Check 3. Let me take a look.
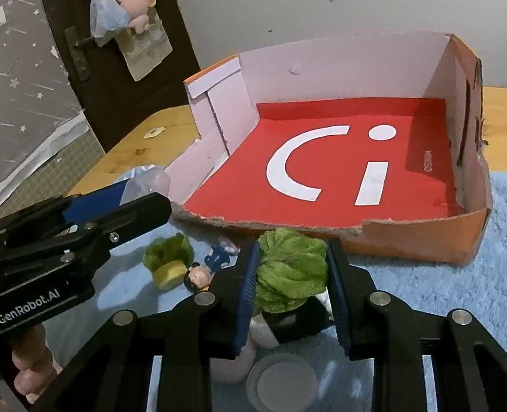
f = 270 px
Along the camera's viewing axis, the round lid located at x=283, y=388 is 5.4 inches out.
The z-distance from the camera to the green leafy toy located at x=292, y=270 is 3.9 inches.
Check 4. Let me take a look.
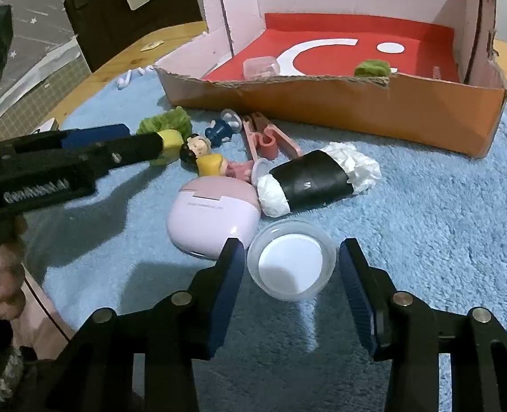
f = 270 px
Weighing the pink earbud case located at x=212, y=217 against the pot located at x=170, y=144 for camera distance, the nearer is the pink earbud case.
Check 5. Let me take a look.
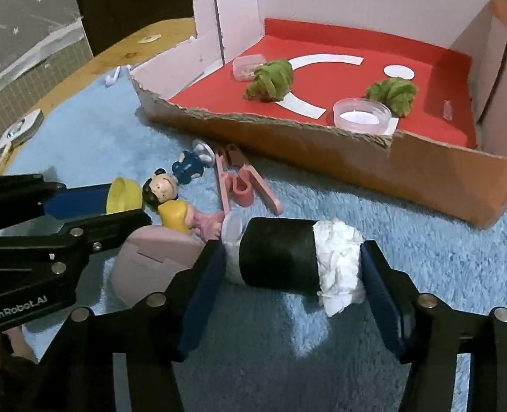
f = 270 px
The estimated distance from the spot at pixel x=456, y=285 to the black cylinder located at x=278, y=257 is 3.6 inches.
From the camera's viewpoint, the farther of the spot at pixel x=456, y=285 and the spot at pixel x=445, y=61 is the spot at pixel x=445, y=61.
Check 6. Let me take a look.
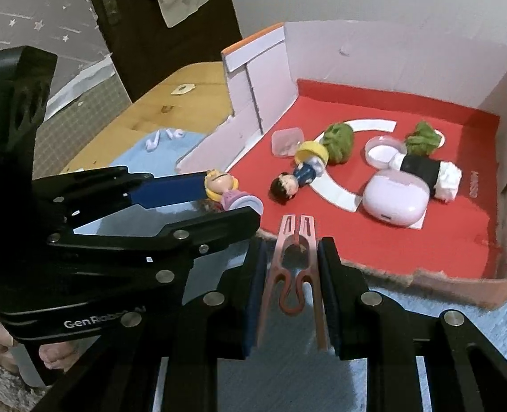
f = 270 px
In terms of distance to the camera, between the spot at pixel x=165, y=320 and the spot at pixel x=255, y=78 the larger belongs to the spot at pixel x=255, y=78.
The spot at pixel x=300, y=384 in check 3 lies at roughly 5.4 inches from the camera.
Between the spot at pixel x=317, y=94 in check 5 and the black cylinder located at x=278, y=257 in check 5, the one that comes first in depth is the black cylinder located at x=278, y=257 in check 5.
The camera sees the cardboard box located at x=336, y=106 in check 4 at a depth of 6.1 inches.
